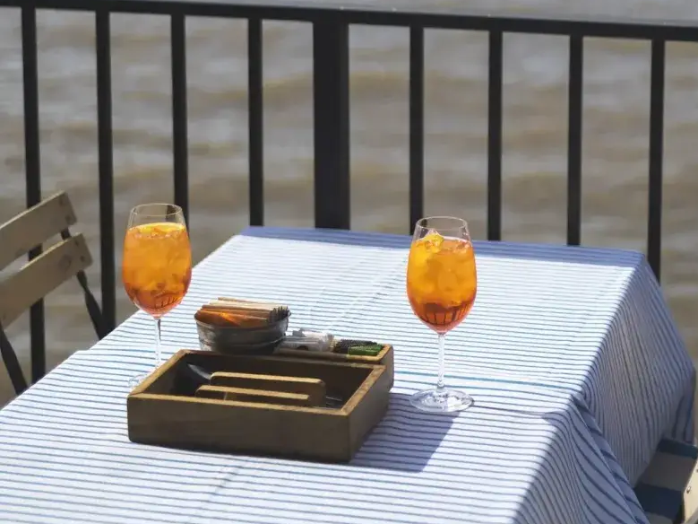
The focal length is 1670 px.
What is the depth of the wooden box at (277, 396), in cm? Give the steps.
Edge pixels: (127, 408), (389, 403)
Physical size ≈ 27.0 cm
Size in the image = √((389 − 127)² + (408 − 403)²) = 262 px
Depth = focal length × physical size / size in the image = 1670 × 27.0 / 262 = 172.1 cm
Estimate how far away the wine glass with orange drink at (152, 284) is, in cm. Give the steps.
Edge pixels: (156, 203), (156, 366)
Physical size ≈ 18.6 cm
Size in the image = 366 − 203 = 163 px
Depth = focal length × physical size / size in the image = 1670 × 18.6 / 163 = 190.6 cm
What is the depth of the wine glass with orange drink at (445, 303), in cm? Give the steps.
Edge pixels: (440, 217), (440, 415)
Physical size ≈ 21.9 cm
Size in the image = 415 − 217 = 198 px
Depth = focal length × physical size / size in the image = 1670 × 21.9 / 198 = 184.7 cm
